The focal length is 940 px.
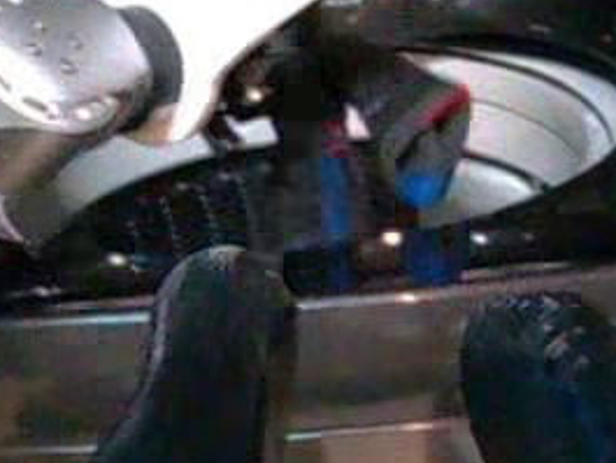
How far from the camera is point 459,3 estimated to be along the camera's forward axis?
2.100 feet

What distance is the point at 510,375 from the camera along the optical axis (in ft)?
0.291

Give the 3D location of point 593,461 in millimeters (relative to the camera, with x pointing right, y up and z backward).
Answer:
(21, -17, -69)

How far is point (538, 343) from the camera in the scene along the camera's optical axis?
0.287ft

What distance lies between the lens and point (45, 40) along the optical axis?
0.299m

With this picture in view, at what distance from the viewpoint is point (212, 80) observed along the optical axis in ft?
1.124

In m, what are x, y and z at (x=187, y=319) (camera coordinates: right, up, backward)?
(-0.011, -0.008, -0.088)

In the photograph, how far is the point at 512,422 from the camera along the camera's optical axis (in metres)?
0.085

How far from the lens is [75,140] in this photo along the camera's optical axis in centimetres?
30.4

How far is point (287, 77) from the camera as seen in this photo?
1.420 feet

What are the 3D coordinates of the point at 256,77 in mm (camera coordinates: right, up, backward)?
(-22, 64, -396)

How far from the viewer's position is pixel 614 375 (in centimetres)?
7.7
